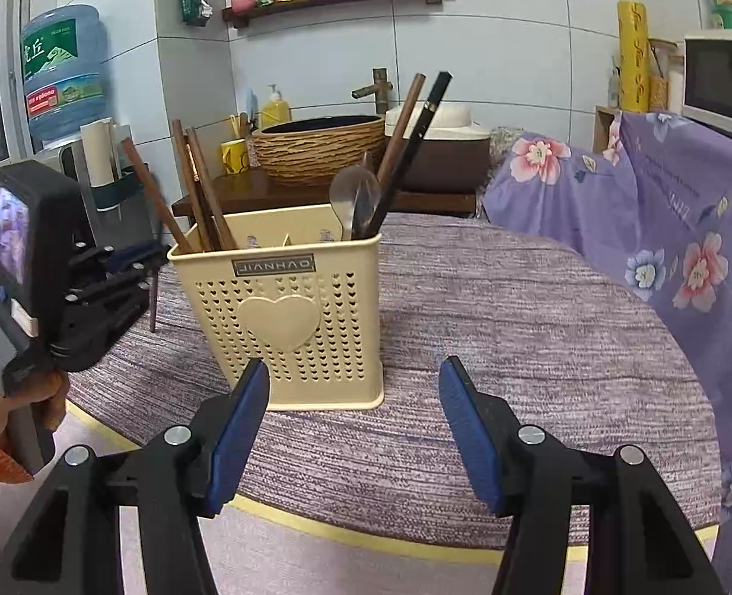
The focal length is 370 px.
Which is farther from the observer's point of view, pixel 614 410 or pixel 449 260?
pixel 449 260

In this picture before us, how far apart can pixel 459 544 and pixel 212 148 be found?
1.213m

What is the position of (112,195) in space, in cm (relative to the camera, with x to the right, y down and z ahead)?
(-65.0, -25.0, 74.3)

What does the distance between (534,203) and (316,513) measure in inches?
27.72

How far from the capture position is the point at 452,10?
0.871 meters

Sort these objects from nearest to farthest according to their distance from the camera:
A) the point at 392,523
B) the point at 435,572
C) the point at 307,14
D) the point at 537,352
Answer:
the point at 435,572 → the point at 392,523 → the point at 537,352 → the point at 307,14

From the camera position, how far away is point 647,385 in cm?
26.4

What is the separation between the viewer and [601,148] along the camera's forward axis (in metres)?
0.981

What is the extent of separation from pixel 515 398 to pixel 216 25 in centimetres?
135.2

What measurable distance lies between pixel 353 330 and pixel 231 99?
48.14 inches

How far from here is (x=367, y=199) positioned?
0.221 metres

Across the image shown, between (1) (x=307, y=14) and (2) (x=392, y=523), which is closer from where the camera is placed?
(2) (x=392, y=523)

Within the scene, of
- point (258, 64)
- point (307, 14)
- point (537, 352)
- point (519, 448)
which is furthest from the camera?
point (258, 64)

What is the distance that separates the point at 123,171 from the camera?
30.57 inches

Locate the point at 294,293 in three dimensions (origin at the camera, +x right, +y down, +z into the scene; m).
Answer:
(-0.046, -0.002, 0.233)

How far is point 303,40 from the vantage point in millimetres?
993

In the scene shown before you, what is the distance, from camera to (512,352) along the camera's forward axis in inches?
13.25

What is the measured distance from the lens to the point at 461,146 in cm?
67.9

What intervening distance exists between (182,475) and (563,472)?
0.283 ft

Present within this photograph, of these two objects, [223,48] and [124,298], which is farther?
[223,48]

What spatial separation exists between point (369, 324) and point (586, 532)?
0.714ft

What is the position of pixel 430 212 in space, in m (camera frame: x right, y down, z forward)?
(0.147, -0.190, 0.795)

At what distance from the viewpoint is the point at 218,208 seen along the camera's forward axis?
0.878 ft
